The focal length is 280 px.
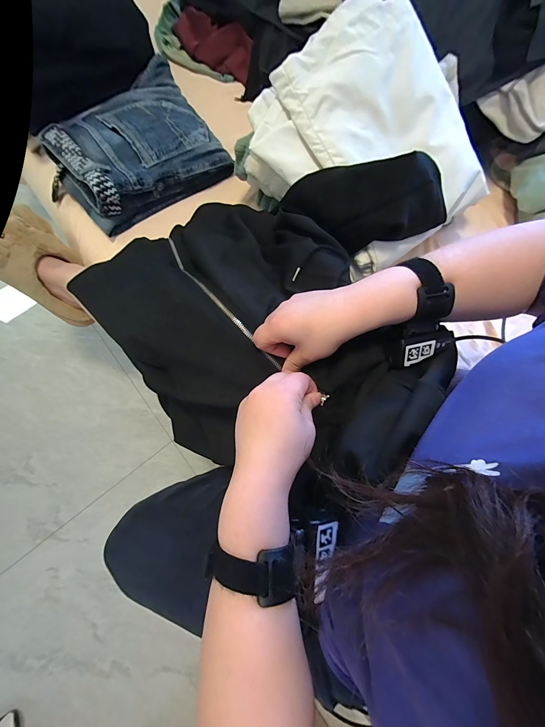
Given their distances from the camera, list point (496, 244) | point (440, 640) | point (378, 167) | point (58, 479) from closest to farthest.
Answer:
1. point (440, 640)
2. point (496, 244)
3. point (378, 167)
4. point (58, 479)

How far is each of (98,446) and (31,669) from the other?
1.946 ft

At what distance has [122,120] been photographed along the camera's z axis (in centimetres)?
57.5

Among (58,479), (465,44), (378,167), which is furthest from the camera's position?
(58,479)

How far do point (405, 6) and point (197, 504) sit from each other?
2.606ft

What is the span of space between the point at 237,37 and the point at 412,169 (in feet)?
2.073

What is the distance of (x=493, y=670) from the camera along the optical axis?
107 mm

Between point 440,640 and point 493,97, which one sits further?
point 493,97

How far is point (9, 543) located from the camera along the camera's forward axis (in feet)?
2.816

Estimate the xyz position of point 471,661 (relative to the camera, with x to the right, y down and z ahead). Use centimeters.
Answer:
(8.9, 13.4, 12.7)

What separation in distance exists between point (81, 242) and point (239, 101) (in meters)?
0.502

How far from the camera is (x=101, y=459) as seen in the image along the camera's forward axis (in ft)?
3.031

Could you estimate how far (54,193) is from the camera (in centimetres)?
60.5

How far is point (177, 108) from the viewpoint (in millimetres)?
607

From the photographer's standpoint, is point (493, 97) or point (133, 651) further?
point (133, 651)

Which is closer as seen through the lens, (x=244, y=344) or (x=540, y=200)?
(x=244, y=344)

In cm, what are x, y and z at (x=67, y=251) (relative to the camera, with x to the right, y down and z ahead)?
(-43.7, -23.9, 60.0)

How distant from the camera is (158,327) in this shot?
363 mm

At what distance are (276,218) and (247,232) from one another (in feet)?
0.165

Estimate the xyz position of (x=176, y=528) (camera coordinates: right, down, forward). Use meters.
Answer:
(-0.135, 0.231, 0.395)

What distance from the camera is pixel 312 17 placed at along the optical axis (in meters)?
0.611

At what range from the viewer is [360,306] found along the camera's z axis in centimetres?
26.3

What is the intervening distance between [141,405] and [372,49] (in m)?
0.997
